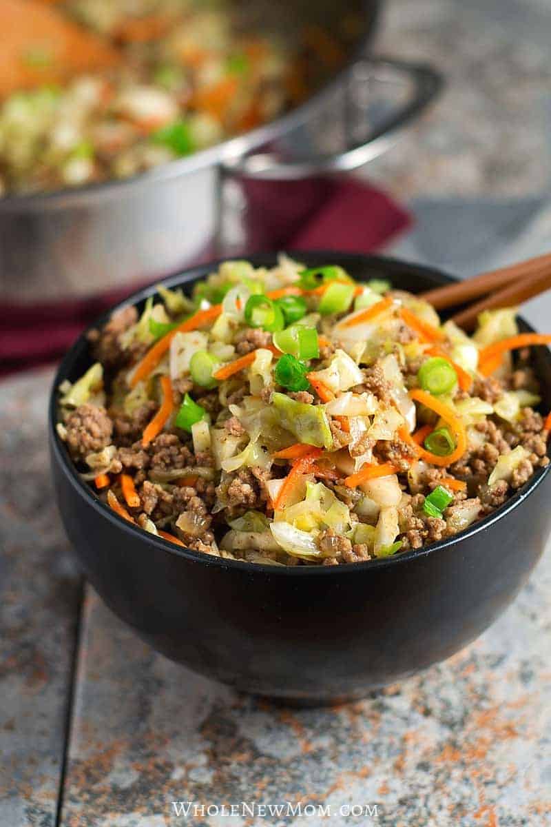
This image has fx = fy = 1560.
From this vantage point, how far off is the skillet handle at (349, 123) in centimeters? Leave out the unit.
70.2

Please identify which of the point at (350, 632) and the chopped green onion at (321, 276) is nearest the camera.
point at (350, 632)

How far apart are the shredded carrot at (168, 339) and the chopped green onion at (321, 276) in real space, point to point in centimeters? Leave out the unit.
5.7

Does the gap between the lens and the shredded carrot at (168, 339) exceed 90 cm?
no

